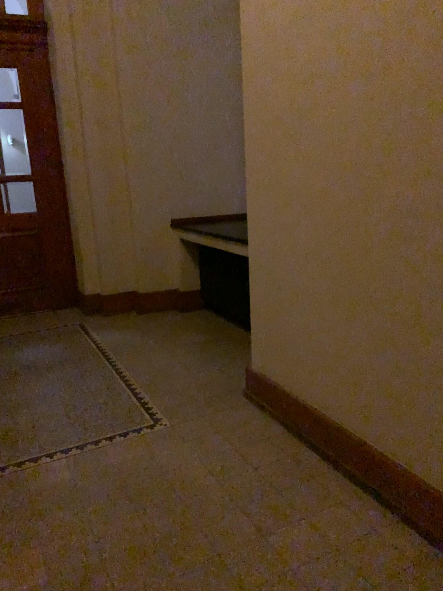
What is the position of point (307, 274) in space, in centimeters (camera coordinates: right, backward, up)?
(43, -242, 7)

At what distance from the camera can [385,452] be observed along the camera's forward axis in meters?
2.08

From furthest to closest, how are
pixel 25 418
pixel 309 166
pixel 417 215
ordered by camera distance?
pixel 25 418
pixel 309 166
pixel 417 215

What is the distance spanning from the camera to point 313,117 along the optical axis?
2186 mm

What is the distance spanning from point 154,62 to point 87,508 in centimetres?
399

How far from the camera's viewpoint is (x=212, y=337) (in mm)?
4285

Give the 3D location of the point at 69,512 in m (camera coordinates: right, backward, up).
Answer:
(-0.66, -2.14, -0.97)

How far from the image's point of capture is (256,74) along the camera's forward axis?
256cm

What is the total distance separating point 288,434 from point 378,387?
77 cm

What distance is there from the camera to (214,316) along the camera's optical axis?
15.6 ft

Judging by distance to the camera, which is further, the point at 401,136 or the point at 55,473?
the point at 55,473

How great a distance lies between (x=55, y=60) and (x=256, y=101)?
9.40ft

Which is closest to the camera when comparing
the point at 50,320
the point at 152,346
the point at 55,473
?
the point at 55,473

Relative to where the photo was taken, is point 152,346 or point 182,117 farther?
point 182,117

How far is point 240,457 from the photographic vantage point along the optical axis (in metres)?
2.49

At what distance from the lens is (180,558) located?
6.09 ft

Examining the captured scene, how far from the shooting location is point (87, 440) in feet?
8.87

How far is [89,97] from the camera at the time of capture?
15.2ft

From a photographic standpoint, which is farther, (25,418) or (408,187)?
(25,418)

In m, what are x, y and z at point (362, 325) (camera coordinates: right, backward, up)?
(0.61, -2.12, -0.16)

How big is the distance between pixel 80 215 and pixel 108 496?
3.28 metres

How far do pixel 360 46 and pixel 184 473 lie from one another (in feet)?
6.61

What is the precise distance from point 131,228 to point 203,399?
2392mm
